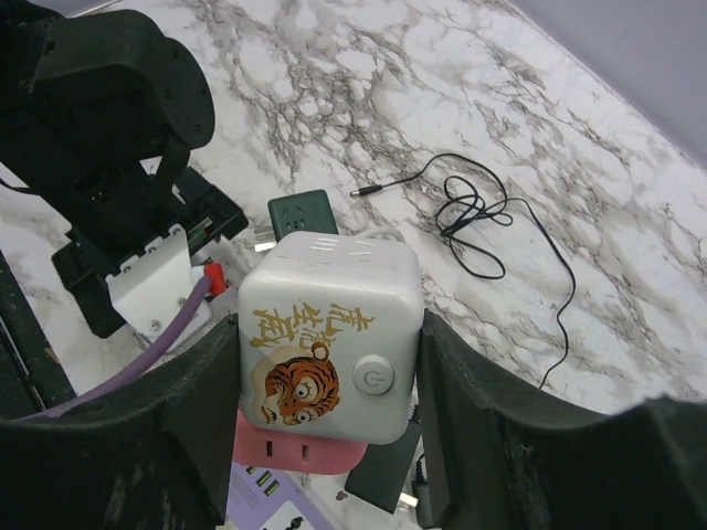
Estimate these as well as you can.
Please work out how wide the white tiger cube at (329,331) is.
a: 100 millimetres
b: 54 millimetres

b

